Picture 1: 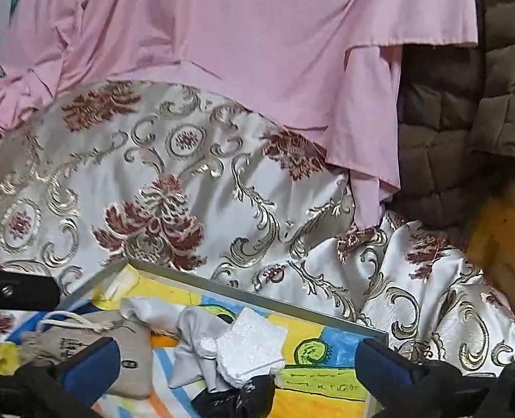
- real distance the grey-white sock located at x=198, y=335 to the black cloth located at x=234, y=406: 78 millimeters
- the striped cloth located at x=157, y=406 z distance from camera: 283 millimeters
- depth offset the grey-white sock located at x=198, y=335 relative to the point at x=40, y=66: -530 millimeters
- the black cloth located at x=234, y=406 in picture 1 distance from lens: 266 millimeters
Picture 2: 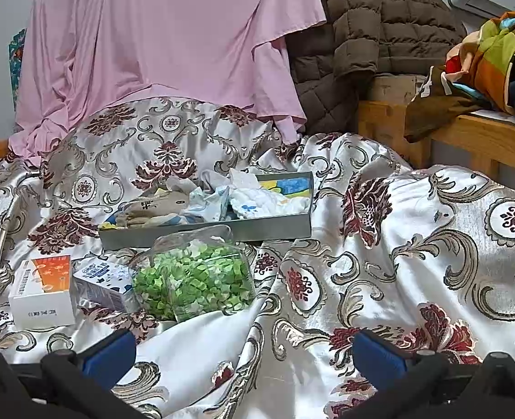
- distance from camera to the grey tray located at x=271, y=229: 477 millimeters
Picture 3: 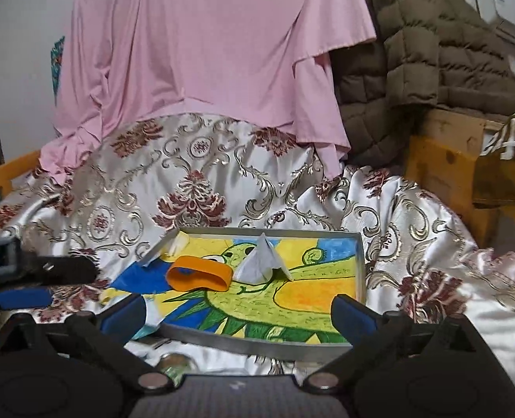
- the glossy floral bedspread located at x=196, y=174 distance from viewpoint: 641 millimeters
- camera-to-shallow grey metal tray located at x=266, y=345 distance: 278 millimeters
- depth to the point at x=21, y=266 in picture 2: 376 millimeters
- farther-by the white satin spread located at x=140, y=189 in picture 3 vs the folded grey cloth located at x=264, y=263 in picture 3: 193 millimeters
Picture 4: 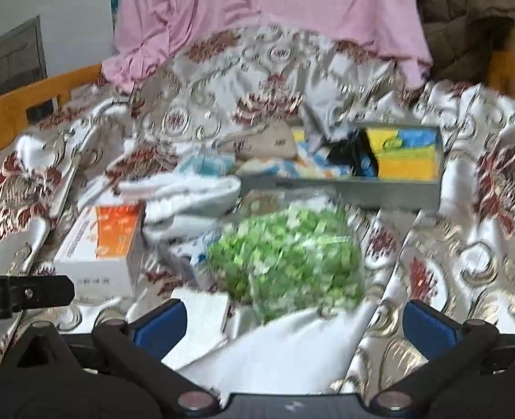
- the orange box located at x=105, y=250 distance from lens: 294 millimeters
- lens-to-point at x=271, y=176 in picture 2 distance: 711 millimeters
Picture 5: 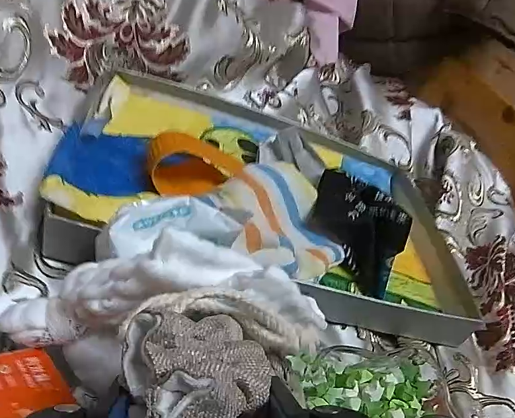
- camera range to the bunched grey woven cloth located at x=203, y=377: 125 millimeters
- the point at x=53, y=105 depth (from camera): 434 millimeters
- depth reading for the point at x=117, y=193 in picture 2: 745 millimeters
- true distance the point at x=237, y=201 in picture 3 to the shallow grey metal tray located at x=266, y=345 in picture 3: 376 millimeters
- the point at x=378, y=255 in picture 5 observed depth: 394 millimeters
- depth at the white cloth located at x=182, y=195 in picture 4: 339 millimeters
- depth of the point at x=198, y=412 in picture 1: 289 millimeters
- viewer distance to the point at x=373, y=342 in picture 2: 104 millimeters
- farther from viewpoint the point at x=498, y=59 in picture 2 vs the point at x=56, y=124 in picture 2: the point at x=56, y=124 in picture 2
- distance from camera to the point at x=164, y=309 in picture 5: 139 millimeters
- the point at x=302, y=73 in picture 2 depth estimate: 970 millimeters
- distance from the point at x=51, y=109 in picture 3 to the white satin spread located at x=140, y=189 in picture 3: 950 millimeters
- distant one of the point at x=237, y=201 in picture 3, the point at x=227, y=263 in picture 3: the point at x=237, y=201 in picture 3
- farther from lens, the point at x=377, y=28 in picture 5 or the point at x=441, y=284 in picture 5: the point at x=377, y=28 in picture 5
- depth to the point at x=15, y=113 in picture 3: 1059 millimeters
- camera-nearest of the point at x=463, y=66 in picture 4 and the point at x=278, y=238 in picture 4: the point at x=278, y=238 in picture 4
